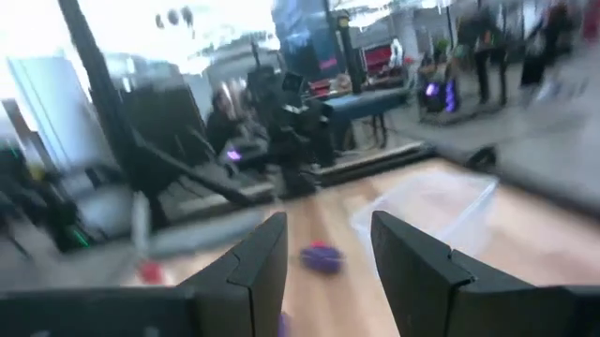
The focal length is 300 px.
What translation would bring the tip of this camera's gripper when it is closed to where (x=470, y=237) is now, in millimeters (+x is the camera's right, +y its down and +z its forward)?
(201, 66, 271)

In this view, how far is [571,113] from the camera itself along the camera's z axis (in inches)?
140.48

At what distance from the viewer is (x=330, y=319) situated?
1.163ft

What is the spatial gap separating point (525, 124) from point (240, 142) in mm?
3930

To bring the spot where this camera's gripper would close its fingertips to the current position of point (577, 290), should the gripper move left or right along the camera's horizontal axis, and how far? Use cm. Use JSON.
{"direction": "right", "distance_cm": 2.1}

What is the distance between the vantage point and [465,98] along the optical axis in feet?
15.700

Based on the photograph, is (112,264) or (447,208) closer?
(447,208)

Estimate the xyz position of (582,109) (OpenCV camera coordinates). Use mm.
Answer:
(3315, -715, 3555)

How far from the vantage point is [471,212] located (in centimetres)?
34.1

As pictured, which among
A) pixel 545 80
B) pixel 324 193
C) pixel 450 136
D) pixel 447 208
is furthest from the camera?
pixel 545 80

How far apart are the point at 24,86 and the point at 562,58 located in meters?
6.796

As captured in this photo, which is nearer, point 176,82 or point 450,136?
point 176,82

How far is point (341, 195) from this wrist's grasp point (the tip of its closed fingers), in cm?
60.6

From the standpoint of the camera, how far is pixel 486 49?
445.3 cm

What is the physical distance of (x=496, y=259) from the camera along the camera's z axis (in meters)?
0.375

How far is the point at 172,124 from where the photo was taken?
12.103 ft

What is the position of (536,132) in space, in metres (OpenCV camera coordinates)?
(2.628, -0.426, 3.366)

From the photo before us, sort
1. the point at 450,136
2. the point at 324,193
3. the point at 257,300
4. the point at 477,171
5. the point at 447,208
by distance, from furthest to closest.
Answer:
the point at 450,136 → the point at 324,193 → the point at 477,171 → the point at 447,208 → the point at 257,300

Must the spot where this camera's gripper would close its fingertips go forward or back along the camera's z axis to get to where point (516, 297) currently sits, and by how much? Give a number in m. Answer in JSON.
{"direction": "back", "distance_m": 0.067}

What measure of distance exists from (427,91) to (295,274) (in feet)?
16.387

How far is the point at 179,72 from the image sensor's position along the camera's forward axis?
3.625m

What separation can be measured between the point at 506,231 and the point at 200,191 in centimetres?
65.5

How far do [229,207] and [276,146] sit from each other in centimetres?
20.4

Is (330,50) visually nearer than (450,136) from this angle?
Yes

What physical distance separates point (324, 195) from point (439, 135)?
3991mm

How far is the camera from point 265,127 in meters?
0.663

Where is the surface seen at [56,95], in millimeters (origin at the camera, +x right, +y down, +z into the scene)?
(-2875, -877, 3538)
